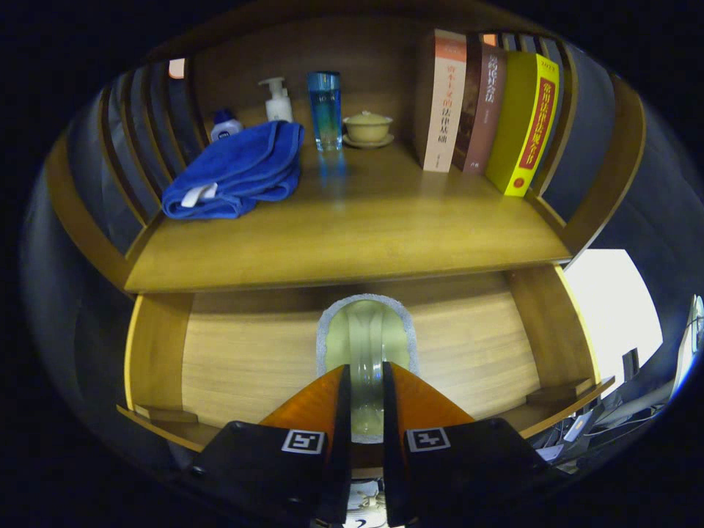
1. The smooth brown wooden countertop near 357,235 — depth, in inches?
8.8 inches
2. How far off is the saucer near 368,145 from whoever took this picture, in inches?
13.7 inches
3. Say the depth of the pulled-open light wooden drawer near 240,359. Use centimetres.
26.3 centimetres
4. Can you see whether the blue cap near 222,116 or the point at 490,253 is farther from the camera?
the blue cap near 222,116
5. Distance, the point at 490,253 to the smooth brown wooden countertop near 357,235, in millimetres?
128 millimetres
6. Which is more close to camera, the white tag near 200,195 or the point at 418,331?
the white tag near 200,195
